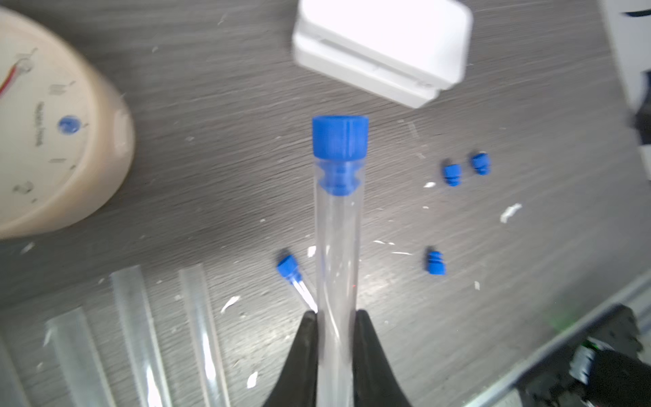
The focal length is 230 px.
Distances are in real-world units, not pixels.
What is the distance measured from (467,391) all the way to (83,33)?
450 millimetres

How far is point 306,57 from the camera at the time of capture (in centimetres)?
19.6

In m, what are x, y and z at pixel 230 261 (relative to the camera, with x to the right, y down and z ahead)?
(-0.079, 0.048, 0.185)

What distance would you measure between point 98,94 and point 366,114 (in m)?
0.203

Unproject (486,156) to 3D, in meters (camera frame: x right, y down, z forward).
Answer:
(0.175, -0.042, 0.251)

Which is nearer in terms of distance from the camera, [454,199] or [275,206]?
[275,206]

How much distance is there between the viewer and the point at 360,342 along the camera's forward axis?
0.244 feet

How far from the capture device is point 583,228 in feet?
0.998

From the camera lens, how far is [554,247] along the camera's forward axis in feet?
0.942

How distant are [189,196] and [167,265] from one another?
51mm

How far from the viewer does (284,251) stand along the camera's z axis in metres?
0.197

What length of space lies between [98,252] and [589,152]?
56.4 cm

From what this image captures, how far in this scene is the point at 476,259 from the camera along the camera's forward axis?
253mm

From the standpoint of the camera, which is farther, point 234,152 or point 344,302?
point 234,152

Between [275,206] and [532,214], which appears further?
[532,214]

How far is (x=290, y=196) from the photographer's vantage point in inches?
7.94

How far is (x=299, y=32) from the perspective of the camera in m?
0.181
